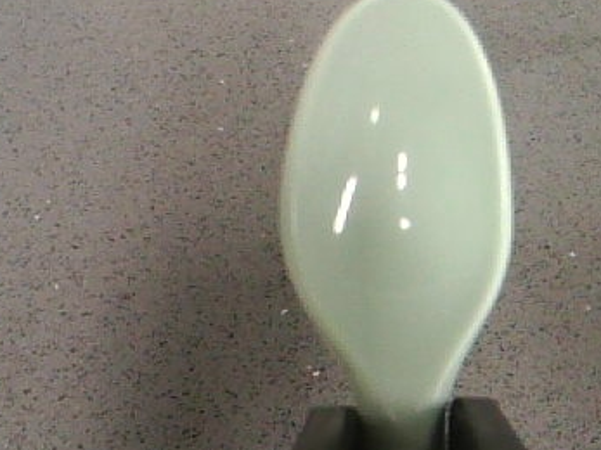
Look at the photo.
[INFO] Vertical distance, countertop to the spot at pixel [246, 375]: 0mm
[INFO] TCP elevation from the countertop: 283mm
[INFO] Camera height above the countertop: 401mm
